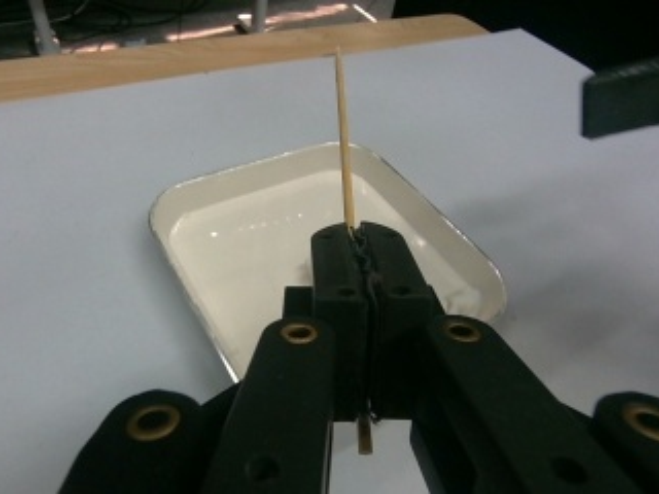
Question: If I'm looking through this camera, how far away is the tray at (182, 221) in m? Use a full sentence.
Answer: Looking through the camera, the tray at (182, 221) is about 0.246 meters away.

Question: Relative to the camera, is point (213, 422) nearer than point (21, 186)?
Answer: Yes.

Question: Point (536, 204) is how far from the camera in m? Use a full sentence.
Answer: Relative to the camera, point (536, 204) sits at a depth of 0.319 meters.

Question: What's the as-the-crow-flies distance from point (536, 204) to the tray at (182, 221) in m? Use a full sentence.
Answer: The real-world distance between point (536, 204) and the tray at (182, 221) is approximately 0.239 meters.

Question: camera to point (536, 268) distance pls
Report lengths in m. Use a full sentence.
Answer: Point (536, 268) sits 0.276 meters from the camera.

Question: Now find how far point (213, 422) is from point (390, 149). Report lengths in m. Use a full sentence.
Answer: Between point (390, 149) and point (213, 422), the distance is 0.295 meters.

